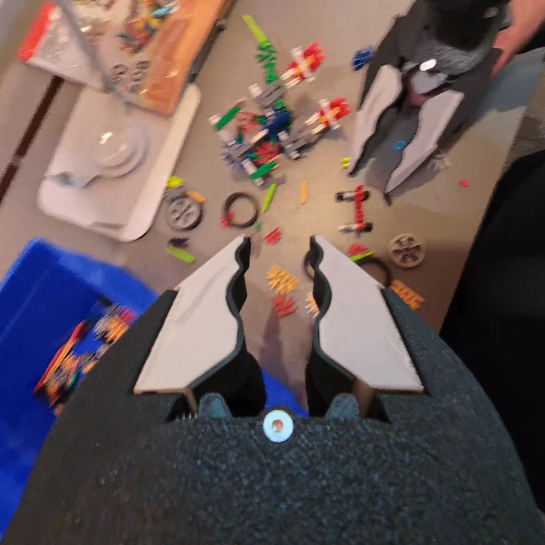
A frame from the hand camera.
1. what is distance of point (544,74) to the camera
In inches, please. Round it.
45 in
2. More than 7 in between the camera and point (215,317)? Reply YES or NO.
NO
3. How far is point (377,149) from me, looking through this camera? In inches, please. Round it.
12 in
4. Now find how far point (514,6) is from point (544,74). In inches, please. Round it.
65 in
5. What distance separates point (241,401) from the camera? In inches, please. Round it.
10 in
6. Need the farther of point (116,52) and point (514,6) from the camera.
point (116,52)
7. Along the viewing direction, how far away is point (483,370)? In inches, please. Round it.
9 in
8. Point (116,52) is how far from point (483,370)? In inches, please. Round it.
23 in
